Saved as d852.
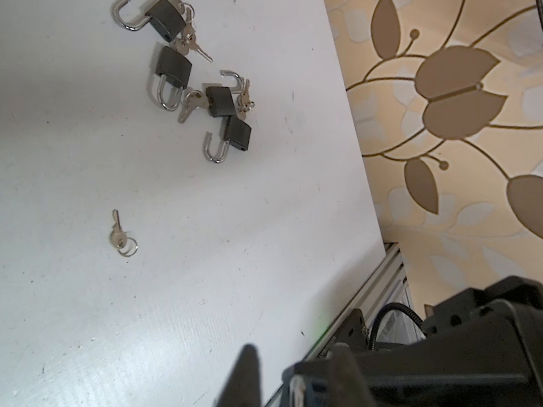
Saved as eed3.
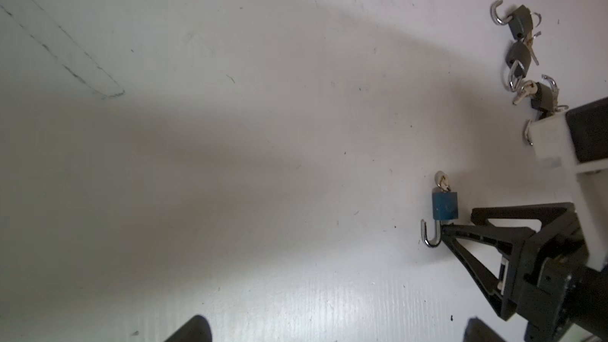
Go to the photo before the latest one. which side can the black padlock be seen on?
left
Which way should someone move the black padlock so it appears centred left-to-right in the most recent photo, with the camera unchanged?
left
